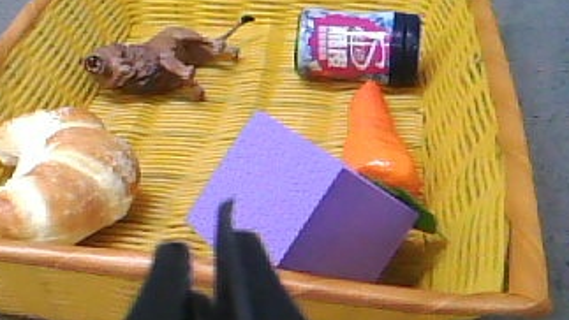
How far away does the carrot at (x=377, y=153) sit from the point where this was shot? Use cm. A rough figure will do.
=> 43 centimetres
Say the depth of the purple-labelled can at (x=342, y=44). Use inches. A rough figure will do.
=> 22 inches
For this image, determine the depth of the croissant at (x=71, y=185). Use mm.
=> 407 millimetres
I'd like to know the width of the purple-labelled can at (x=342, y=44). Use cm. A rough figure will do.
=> 4 centimetres
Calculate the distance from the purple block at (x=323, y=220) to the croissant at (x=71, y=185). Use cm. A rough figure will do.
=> 13 centimetres
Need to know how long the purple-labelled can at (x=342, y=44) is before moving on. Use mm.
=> 76 millimetres
